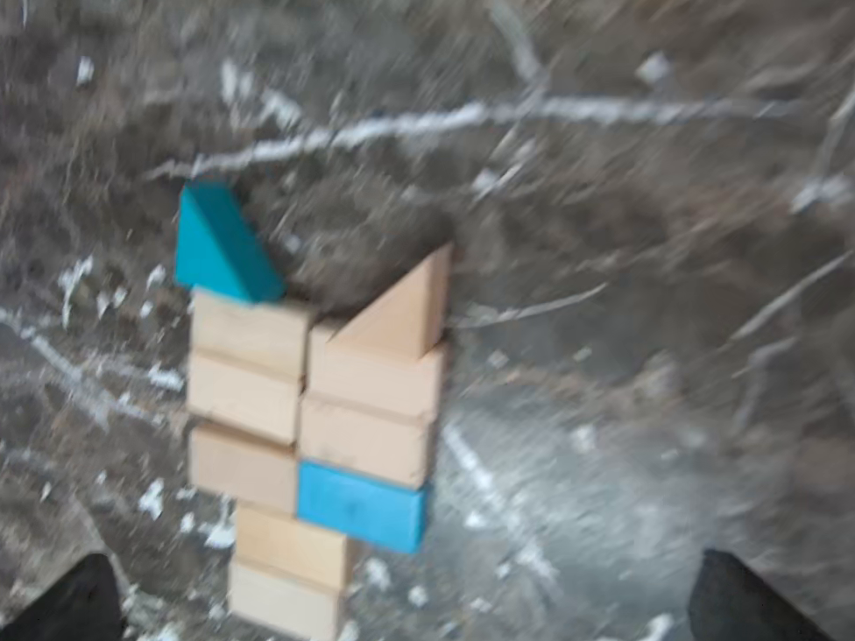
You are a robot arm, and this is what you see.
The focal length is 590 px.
Prompt: Give me the depth of the teal block at pixel (225,264). [centimetres] Roughly is fine.
Response: That's 25 cm.

Prompt: Lateral offset direction of the wide tan block at pixel (248,399) relative to the TCP: left or right?
Response: That's left.

Prompt: aim check on the teal block at pixel (225,264), tolerance 4 cm
Response: No

